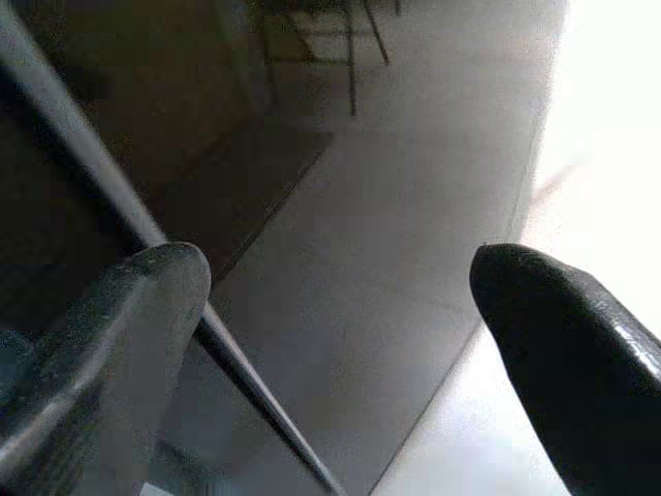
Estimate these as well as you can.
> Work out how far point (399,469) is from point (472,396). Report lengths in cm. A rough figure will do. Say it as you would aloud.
nineteen centimetres
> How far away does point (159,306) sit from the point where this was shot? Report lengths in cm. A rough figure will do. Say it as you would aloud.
eight centimetres
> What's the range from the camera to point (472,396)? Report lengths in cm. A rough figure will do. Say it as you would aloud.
seventy-eight centimetres
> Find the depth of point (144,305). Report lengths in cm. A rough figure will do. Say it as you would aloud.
seven centimetres
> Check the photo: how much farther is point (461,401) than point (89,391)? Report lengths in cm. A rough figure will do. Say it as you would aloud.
seventy-three centimetres
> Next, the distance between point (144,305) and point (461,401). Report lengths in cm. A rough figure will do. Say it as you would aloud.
eighty-two centimetres
